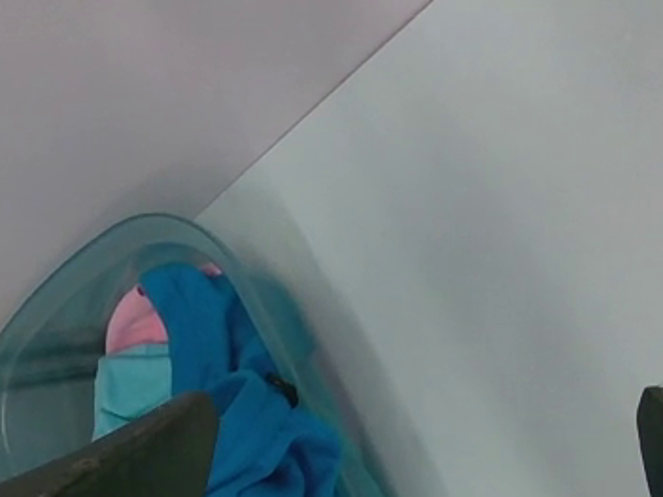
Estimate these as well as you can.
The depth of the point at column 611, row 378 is 33.2 centimetres.
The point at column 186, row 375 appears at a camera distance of 43.7 centimetres.
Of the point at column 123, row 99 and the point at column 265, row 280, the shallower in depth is the point at column 123, row 99.
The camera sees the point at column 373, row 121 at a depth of 41.4 centimetres.
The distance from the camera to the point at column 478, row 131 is 37.6 centimetres.
